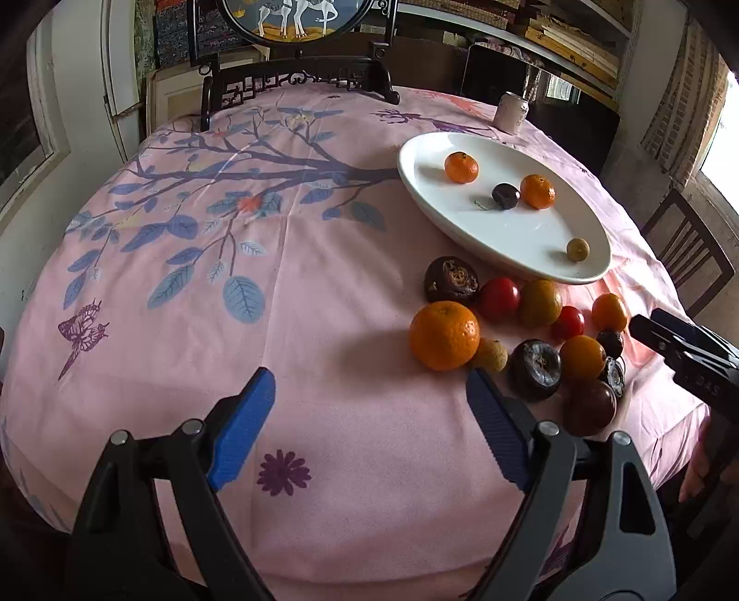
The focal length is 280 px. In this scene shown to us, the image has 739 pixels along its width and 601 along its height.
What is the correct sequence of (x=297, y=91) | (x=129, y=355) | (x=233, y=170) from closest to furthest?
(x=129, y=355)
(x=233, y=170)
(x=297, y=91)

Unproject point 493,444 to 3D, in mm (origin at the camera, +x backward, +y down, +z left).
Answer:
(-82, 53, -43)

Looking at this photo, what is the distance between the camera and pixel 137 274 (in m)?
0.176

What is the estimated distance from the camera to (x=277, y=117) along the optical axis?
1.242 feet

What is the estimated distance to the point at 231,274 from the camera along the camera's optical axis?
0.187 meters

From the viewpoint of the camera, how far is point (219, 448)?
0.063m

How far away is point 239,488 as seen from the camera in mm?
106

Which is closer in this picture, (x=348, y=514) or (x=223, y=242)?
(x=348, y=514)

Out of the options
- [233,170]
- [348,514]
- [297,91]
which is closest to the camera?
[348,514]

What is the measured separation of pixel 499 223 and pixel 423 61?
1119mm

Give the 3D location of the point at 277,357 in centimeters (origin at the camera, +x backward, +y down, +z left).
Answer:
(-15.6, 3.7, 5.3)

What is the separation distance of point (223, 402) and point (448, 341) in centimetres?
10.9

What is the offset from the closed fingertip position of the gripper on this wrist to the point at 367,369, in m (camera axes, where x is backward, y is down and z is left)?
(-0.029, 0.009, 0.001)

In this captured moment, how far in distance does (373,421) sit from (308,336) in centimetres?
6.3

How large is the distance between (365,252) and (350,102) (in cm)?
40.7

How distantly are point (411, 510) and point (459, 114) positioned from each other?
649mm

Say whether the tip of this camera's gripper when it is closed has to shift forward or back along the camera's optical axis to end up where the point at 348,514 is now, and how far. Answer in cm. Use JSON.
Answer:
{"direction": "back", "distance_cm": 2.5}

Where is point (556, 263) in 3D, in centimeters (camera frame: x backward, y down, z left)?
(-23.2, -2.9, -18.2)

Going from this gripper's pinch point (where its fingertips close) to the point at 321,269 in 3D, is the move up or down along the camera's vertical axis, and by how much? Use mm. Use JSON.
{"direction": "up", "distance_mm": 52}

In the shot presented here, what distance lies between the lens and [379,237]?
0.226 metres

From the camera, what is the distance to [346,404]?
145 mm

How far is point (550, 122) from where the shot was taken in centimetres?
157.4

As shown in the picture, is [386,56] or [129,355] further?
[386,56]

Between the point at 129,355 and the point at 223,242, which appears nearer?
the point at 129,355

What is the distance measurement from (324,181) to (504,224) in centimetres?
18.5

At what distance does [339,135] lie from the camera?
0.339 m

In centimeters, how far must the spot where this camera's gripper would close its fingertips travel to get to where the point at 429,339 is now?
3.7
